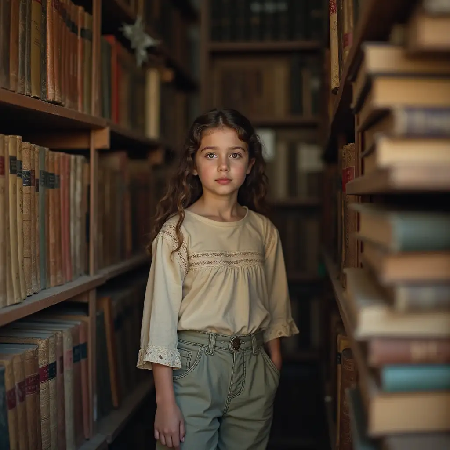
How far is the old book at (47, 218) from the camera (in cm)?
145.3
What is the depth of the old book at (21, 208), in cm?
128.0
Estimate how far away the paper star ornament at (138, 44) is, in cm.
220.1
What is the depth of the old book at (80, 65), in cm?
163.3
